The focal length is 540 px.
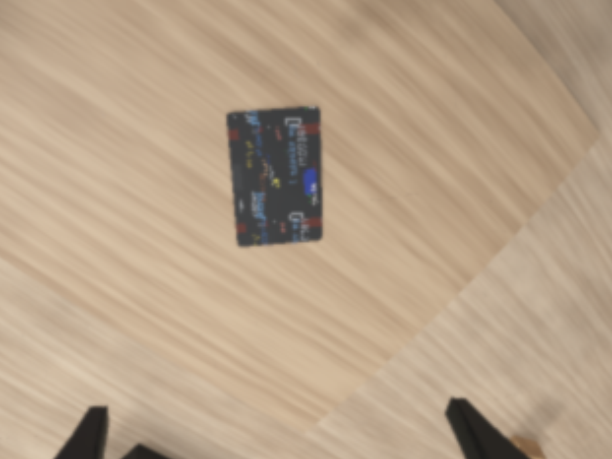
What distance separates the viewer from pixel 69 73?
271 mm

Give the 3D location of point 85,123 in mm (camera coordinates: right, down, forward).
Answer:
(-124, -62, 285)

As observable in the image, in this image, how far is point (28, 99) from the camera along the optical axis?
0.272 meters

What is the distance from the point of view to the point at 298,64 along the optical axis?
291mm

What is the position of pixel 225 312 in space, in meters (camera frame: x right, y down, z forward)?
(-0.053, 0.055, 0.354)

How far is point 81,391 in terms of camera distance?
1.217 feet

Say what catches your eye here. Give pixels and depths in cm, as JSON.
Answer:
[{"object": "card", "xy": [276, 176], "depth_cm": 31.7}]

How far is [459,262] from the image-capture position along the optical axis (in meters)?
0.366

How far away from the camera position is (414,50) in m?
0.298

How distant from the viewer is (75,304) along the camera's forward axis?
13.18 inches

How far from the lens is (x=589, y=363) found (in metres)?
0.443
